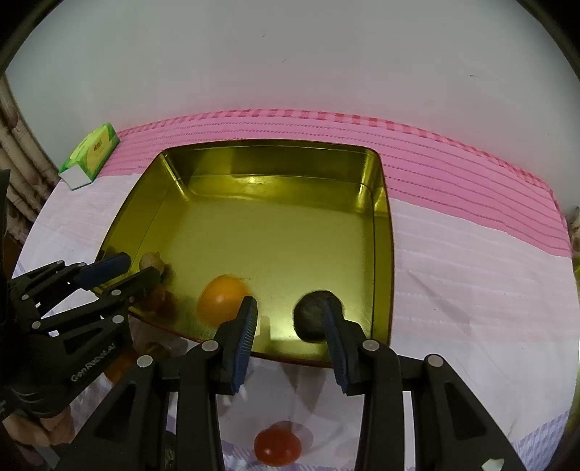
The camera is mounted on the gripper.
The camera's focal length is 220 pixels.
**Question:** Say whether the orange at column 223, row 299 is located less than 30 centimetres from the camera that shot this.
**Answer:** Yep

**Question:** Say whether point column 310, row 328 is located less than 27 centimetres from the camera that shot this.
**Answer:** Yep

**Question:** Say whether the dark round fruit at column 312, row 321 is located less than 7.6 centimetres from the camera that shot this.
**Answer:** Nope

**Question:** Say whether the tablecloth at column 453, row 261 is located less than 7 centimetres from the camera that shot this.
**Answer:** Nope

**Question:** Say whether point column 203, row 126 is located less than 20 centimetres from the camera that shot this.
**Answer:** Nope

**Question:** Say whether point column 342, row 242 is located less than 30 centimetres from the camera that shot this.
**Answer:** Yep

